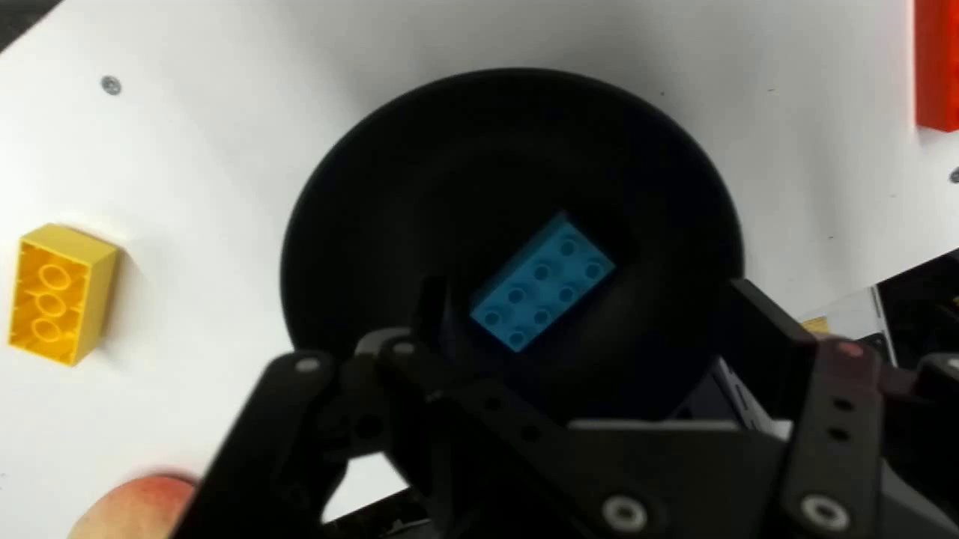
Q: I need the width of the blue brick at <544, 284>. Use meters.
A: About 0.033 m.
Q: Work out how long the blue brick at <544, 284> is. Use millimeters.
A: About 60 mm.
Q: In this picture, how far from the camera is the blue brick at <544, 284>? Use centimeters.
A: About 23.1 cm.
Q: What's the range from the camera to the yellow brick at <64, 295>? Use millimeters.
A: About 255 mm.
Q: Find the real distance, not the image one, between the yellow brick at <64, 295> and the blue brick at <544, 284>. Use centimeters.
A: About 22.0 cm.
